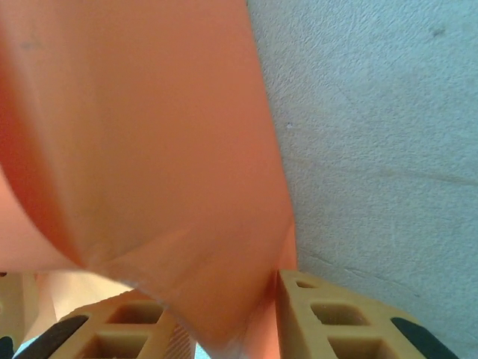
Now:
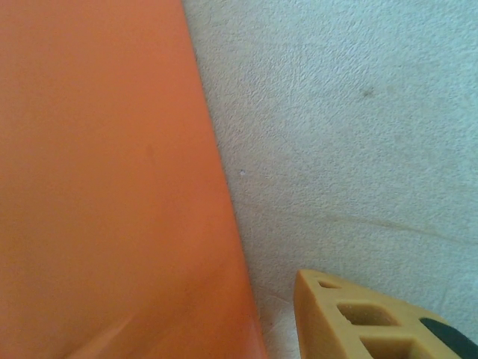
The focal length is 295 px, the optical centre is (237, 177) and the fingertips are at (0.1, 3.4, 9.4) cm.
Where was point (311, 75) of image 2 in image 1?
[373, 16]
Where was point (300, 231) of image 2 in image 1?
[349, 187]
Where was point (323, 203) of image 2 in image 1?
[376, 156]
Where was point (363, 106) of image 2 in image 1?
[431, 47]
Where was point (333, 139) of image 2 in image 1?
[393, 86]
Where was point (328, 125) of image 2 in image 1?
[389, 70]
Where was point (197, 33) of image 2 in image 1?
out of view
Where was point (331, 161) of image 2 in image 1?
[390, 111]
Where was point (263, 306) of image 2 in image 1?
[303, 268]
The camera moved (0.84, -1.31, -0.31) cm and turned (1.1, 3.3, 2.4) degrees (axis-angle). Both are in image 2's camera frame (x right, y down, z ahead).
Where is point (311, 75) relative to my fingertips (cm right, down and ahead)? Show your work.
Match in image 1: (373, 16)
Lens distortion: small
Corrected for the turn = (373, 16) rotated by (-1.1, -3.3, -2.4) degrees = (345, 22)
Parallax in y = 22 - 75 = -53 px
Pixels from centre = 22 - 177 = -155 px
Depth = (focal length * move down - pixels from centre * move ahead) / parallax = (295 * (-1.31) - (-155) * (-0.31)) / (-53) = (-386.45 - 48.05) / (-53) = -434.5 / (-53) = 8.2 cm
Right of the camera = (x - centre x) * depth / focal length = (311 - 237) * 8.2 / 295 = 2.1 cm
Down from the camera = (y - centre y) * depth / focal length = (75 - 177) * 8.2 / 295 = -2.8 cm
From the fingertips = (right, down, depth) - fingertips = (2.1, -2.8, 8.2) - (0.1, 3.4, 9.4) = (2.0, -6.2, -1.2) cm
Is that point where the fingertips would close? no
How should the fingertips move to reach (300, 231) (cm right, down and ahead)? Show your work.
Match in image 1: (349, 187)
Lens distortion: small
Corrected for the turn = (349, 187) rotated by (-1.1, -3.3, -2.4) degrees = (330, 188)
Parallax in y = 188 - 231 = -43 px
Pixels from centre = 188 - 177 = 11 px
Depth = (focal length * move down - pixels from centre * move ahead) / parallax = (295 * (-1.31) - 11 * (-0.31)) / (-43) = (-386.45 - (-3.41)) / (-43) = -383.04 / (-43) = 8.9 cm
Right of the camera = (x - centre x) * depth / focal length = (300 - 237) * 8.9 / 295 = 1.9 cm
Down from the camera = (y - centre y) * depth / focal length = (231 - 177) * 8.9 / 295 = 1.6 cm
From the fingertips = (right, down, depth) - fingertips = (1.9, 1.6, 8.9) - (0.1, 3.4, 9.4) = (1.8, -1.8, -0.5) cm
Is that point where the fingertips would close? maybe
